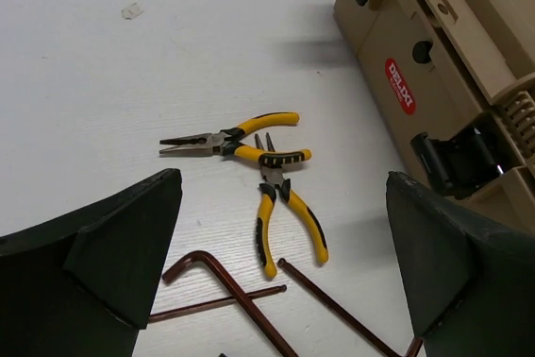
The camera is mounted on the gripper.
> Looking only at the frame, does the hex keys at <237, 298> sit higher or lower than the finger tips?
lower
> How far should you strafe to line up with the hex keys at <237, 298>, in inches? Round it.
left by 2 inches
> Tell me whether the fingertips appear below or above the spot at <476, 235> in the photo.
above
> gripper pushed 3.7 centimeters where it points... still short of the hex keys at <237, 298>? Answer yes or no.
no
